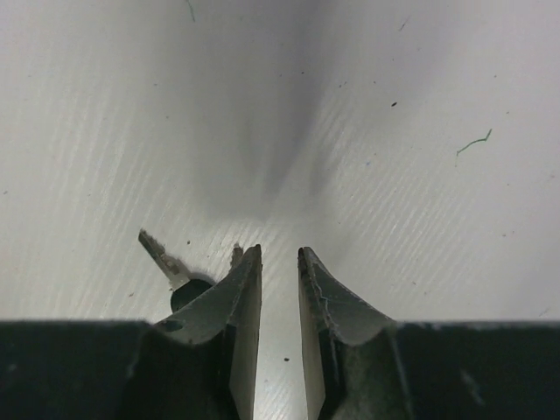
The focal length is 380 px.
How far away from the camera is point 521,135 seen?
0.162 m

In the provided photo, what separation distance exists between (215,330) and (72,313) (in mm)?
147

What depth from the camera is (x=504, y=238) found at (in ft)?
0.593

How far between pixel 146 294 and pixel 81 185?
5.9cm

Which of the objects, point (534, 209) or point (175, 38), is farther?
point (534, 209)

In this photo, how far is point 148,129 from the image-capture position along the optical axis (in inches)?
6.05

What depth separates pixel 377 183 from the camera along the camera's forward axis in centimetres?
16.7

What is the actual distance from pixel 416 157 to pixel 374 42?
51 millimetres

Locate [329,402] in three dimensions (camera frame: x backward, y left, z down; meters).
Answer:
(-0.062, -0.008, 0.032)

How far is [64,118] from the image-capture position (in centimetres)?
15.0

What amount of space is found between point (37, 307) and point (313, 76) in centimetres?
16.7

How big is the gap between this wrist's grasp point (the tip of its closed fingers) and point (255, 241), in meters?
0.027

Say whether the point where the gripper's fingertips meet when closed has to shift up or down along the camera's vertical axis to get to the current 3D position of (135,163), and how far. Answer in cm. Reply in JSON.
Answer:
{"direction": "up", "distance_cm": 3.7}

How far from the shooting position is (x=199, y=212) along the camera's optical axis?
0.168 metres

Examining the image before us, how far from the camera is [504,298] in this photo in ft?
0.636

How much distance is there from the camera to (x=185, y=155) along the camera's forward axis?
0.519ft

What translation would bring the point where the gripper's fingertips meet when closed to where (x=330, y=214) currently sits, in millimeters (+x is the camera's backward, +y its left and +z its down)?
(-22, -23, -15)

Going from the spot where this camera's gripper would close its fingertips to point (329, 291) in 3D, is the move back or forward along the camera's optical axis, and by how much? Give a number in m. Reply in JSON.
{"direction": "back", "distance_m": 0.052}

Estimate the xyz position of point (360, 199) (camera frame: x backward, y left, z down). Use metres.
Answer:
(-0.169, -0.036, -0.004)

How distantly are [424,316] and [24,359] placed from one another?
0.194 metres

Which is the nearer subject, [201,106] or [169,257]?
[201,106]

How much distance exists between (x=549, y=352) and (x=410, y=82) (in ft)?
0.455

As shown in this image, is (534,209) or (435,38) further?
(534,209)

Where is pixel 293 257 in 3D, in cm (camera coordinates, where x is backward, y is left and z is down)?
(-17.8, -0.6, 2.2)

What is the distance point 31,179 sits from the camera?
15.9 centimetres
